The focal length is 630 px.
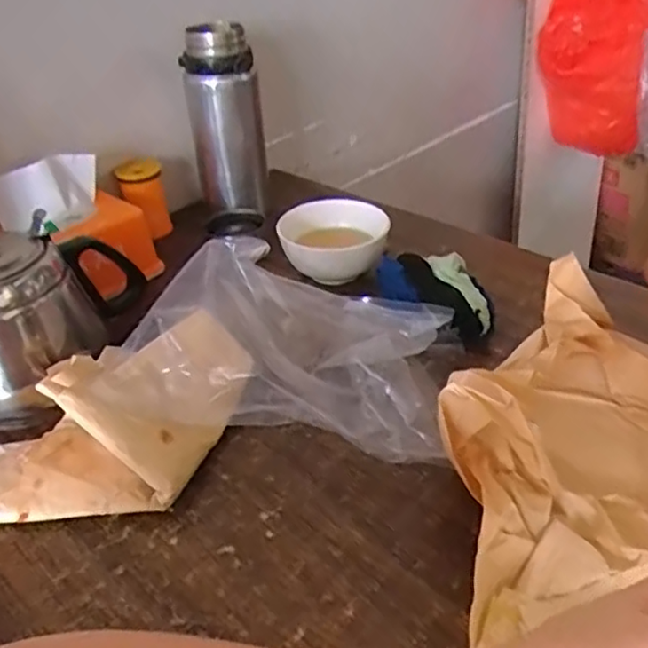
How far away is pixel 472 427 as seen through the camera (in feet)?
1.180

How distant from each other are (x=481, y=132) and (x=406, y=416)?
0.986m

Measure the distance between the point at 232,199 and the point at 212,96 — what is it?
115 millimetres

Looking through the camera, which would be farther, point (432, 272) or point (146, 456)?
point (432, 272)

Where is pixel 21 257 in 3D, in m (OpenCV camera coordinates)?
(-0.218, -0.048, 0.457)

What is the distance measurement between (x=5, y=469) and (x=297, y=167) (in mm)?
633

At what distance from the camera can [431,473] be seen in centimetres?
42.9

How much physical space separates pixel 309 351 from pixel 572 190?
1.266 metres

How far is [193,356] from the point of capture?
470 millimetres

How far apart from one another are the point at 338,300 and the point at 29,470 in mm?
257

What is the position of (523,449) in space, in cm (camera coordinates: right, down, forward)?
(10.4, 6.6, 33.2)

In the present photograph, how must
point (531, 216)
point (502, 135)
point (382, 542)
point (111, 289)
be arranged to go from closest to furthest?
point (382, 542) → point (111, 289) → point (502, 135) → point (531, 216)

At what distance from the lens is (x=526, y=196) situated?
1.428 metres

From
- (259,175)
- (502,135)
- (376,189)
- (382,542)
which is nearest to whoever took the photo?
(382,542)

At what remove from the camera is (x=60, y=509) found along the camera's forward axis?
40.6 centimetres

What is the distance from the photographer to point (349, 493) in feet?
1.376

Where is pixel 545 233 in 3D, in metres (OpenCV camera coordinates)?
(0.542, -0.220, 1.553)

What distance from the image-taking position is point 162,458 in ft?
1.356

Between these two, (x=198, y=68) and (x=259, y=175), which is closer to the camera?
(x=198, y=68)

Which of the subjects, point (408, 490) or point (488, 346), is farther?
point (488, 346)

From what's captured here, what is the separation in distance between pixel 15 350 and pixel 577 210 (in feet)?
4.822

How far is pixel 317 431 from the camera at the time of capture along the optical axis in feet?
1.512

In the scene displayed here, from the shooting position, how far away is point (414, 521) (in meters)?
0.399
